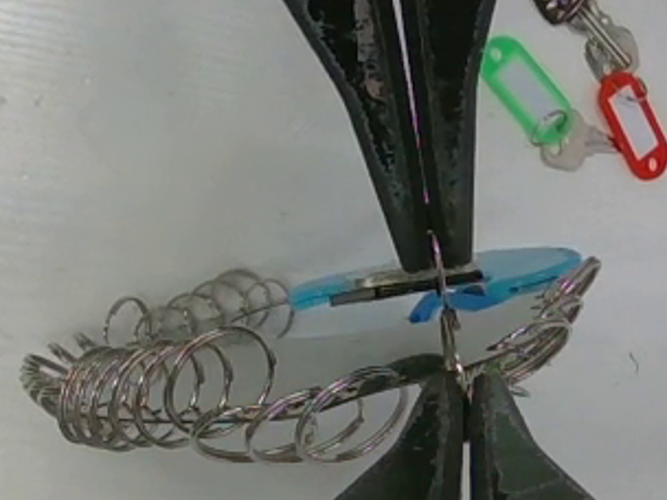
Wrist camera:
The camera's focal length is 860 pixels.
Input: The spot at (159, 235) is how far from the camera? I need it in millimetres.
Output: roughly 300 mm
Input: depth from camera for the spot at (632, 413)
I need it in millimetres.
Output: roughly 346 mm
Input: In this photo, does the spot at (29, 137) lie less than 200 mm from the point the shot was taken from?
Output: no
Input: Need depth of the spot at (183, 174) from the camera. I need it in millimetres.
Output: roughly 303 mm
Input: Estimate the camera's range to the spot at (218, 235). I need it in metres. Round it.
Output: roughly 0.31 m
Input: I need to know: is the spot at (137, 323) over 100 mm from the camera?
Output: yes
